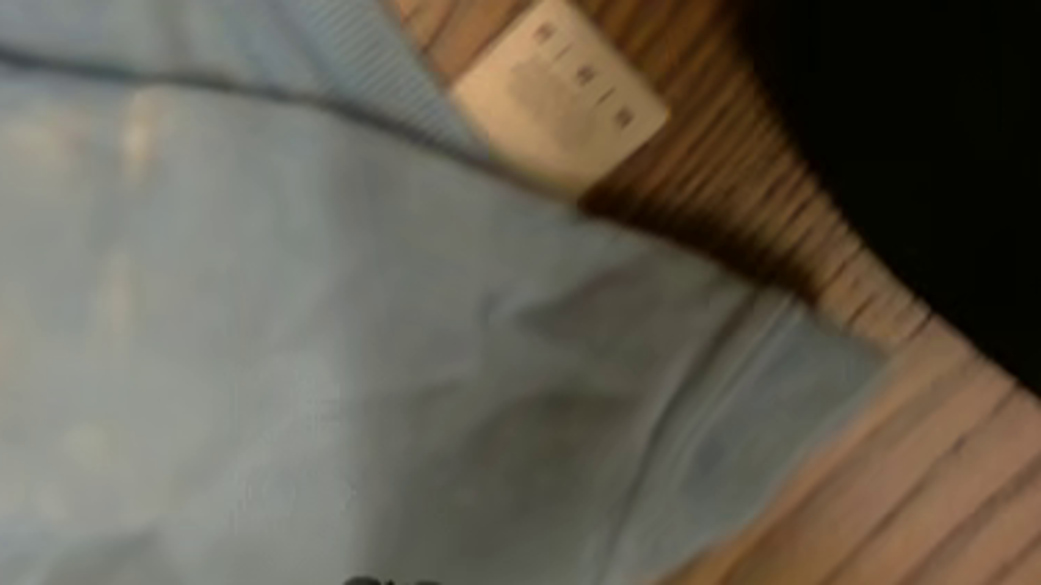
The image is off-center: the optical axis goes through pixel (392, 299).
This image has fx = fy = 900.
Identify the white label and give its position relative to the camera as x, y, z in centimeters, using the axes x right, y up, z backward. (2.5, 3.1, -13.6)
